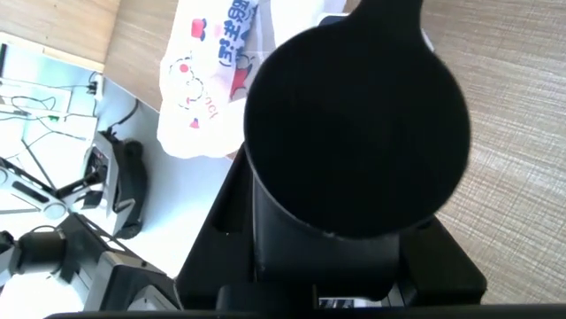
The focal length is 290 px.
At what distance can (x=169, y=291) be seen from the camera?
475 mm

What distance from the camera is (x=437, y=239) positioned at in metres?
0.080

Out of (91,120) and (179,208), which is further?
(91,120)

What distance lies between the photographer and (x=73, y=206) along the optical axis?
1.764m

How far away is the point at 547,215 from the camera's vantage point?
0.224 m

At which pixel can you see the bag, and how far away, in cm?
(207, 72), 38.3 cm

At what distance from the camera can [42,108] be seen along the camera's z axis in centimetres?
243.9

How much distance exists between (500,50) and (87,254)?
2.357 feet

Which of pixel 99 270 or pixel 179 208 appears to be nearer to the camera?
pixel 99 270

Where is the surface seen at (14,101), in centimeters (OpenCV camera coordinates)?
(-220.0, -46.0, 234.0)

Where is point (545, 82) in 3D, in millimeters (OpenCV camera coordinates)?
(209, -60, 230)

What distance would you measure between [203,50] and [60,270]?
0.566m

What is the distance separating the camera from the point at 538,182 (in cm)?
22.8

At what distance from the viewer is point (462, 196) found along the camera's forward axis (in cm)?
25.7

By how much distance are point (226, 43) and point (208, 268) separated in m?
0.383

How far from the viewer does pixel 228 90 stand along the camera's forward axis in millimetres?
405

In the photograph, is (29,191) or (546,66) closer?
(546,66)

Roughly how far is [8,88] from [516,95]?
10.988 ft
